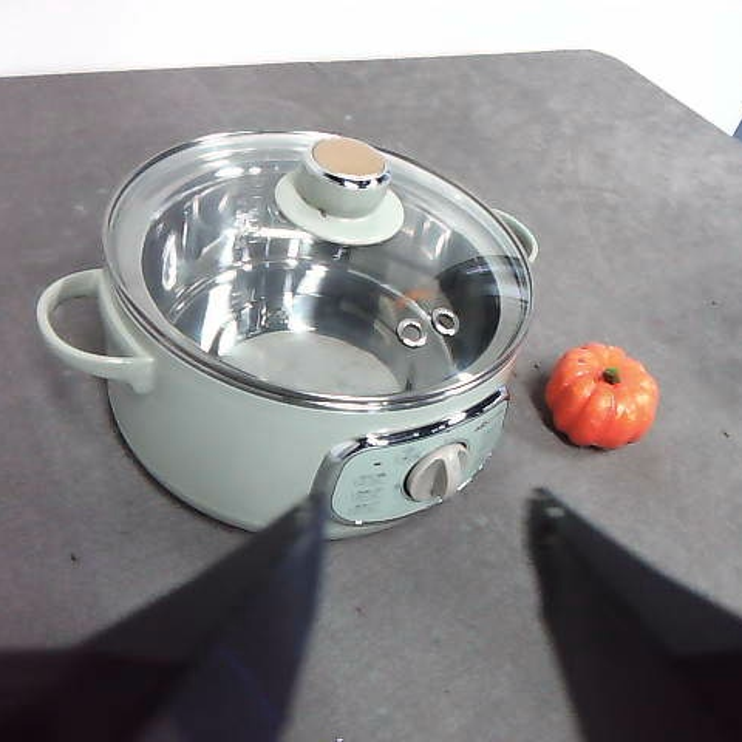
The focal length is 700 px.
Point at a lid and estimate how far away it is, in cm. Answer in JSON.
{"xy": [309, 266], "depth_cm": 49.4}
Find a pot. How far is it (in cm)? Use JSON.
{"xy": [316, 317], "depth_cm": 52.8}
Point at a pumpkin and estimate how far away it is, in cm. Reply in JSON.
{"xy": [600, 394], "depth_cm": 50.1}
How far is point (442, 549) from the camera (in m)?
0.444
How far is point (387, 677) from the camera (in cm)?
38.0
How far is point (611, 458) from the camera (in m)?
0.530
